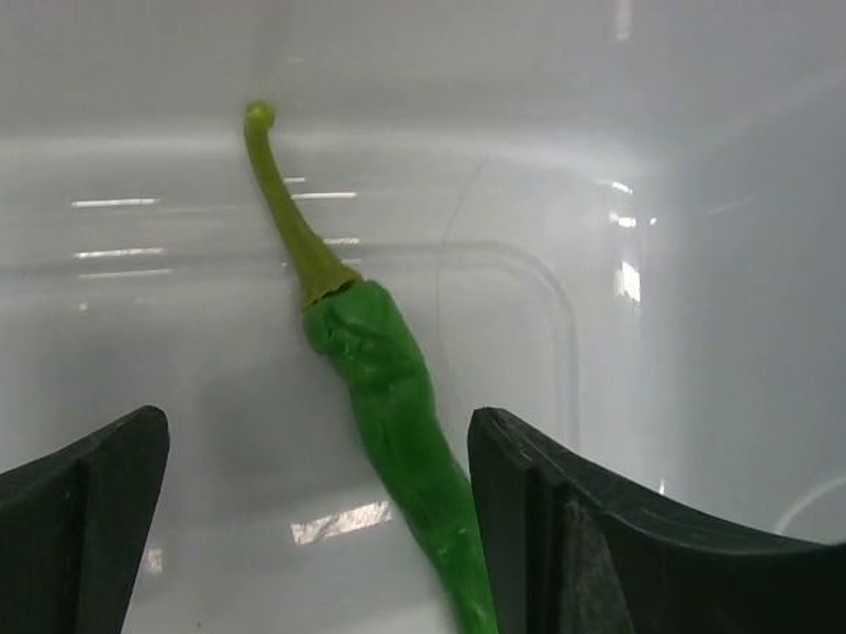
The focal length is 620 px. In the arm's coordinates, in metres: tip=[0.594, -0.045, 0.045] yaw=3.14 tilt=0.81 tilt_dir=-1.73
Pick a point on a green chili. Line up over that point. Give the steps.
Green chili: at (387, 385)
Spot straight below the gripper: (306, 403)
Offset right in the picture ≈ 0.019 m
Offset up in the picture ≈ 0.007 m
Picture right, in the arm's axes = (cos(yaw), sin(yaw)) = (cos(3.14), sin(3.14)) = (-1.000, 0.002)
Picture up, in the arm's axes = (-sin(yaw), cos(yaw)) = (-0.002, -1.000)
Move = offset right × picture right + offset up × picture up = 0.019 × (-1.000, 0.002) + 0.007 × (-0.002, -1.000) = (-0.019, -0.007) m
New position = tip + move = (0.594, -0.045) + (-0.019, -0.007) = (0.575, -0.052) m
Length of the move = √((-0.019)² + (-0.007)²) = 0.02025 m
Lined up before moving (within 0.02 m)? 0.02025 ≥ 0.02, so no
